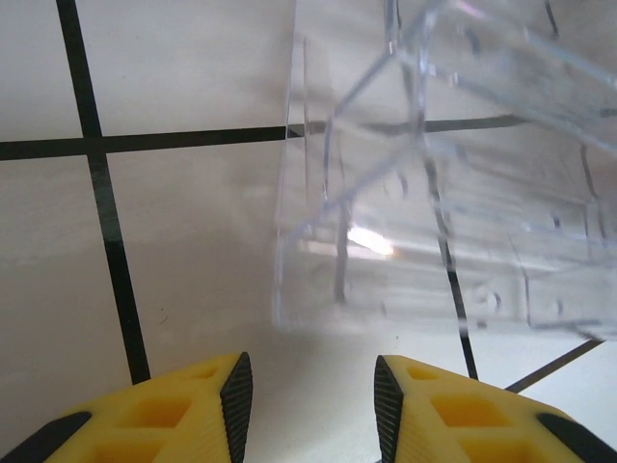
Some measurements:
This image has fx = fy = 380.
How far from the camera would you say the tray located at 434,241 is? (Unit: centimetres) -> 13.0 centimetres.
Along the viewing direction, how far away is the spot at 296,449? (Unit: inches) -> 4.0 inches.
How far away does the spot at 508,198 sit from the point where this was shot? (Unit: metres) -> 0.150 metres.
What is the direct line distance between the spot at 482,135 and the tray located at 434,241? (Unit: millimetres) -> 51 millimetres.
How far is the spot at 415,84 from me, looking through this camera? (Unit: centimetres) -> 13.5 centimetres.
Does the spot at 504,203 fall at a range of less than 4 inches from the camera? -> No.
